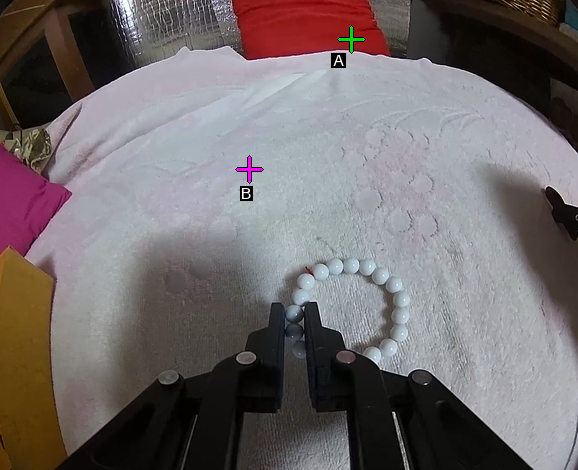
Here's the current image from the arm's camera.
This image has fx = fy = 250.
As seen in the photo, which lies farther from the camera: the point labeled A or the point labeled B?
point labeled A
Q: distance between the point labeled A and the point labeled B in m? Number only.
0.572
